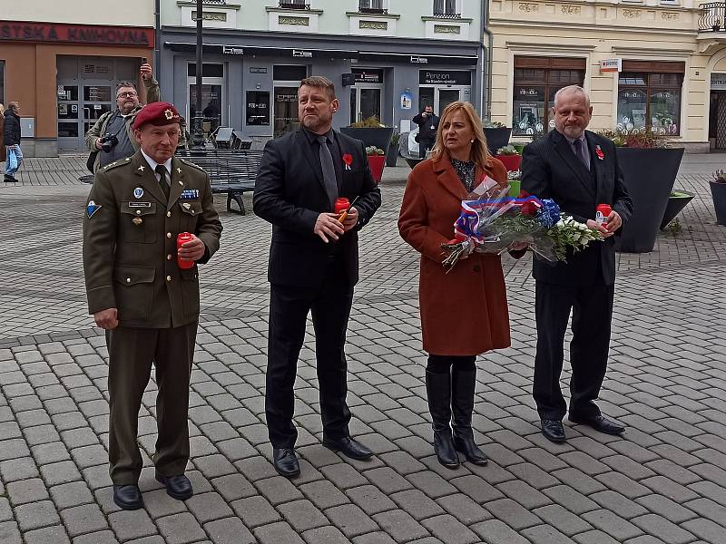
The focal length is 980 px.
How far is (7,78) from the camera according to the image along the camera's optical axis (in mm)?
27281

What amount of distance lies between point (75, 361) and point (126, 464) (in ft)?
8.24

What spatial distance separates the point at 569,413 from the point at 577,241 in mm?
1327

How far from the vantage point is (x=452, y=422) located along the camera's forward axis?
5492 mm

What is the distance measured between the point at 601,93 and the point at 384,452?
99.6 feet

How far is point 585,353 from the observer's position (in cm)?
577

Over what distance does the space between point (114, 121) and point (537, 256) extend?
427 centimetres

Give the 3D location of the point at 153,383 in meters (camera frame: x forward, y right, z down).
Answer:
(6.46, -1.39, 0.74)

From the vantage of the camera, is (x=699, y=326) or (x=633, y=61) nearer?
(x=699, y=326)

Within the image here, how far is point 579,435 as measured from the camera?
223 inches

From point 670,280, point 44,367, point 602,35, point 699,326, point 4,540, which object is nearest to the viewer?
point 4,540

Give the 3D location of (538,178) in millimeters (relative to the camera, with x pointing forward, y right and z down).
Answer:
(5473, 986, -527)

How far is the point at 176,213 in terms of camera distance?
4609 mm

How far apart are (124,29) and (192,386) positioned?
23.6 metres

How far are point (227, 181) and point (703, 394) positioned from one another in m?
10.1

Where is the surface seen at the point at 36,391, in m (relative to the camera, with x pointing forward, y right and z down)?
(6.26, -2.09, 0.77)

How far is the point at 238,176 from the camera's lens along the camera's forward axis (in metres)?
15.3

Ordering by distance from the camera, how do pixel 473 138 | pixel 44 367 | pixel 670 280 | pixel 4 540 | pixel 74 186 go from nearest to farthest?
pixel 4 540 < pixel 473 138 < pixel 44 367 < pixel 670 280 < pixel 74 186

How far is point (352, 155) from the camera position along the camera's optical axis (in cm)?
514

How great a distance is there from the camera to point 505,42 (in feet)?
106

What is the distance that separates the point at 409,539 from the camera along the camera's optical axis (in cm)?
428

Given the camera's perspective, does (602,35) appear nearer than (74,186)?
No

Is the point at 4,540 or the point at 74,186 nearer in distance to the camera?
the point at 4,540
